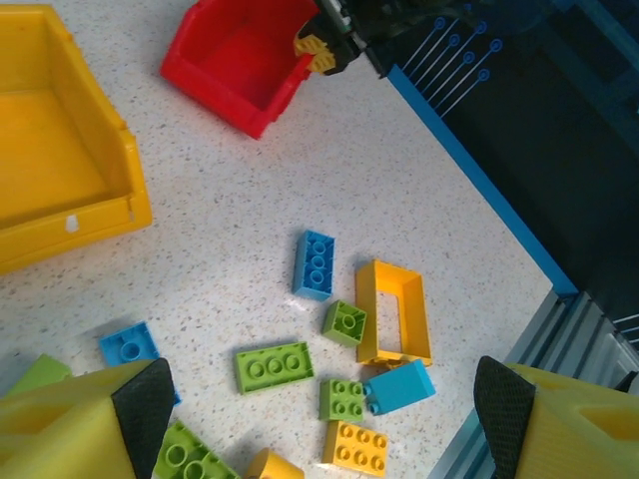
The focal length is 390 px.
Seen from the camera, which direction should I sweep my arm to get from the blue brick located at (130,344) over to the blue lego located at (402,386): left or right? right
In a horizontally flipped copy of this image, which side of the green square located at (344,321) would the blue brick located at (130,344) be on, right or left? right
